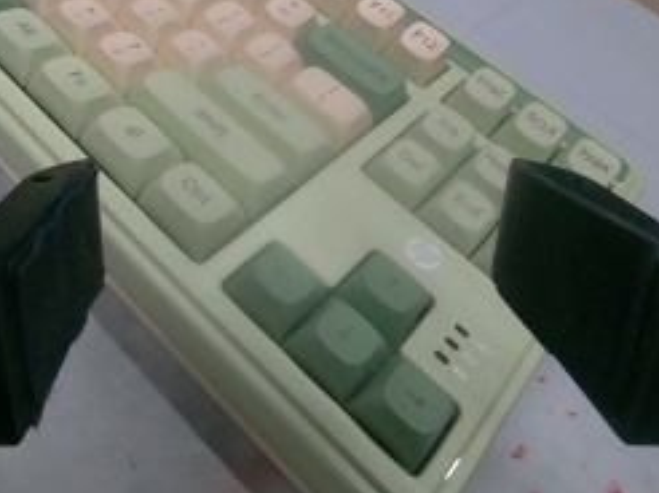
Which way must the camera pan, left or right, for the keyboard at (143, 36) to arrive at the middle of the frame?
Left.
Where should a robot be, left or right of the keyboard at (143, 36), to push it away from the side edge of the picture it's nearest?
Left.
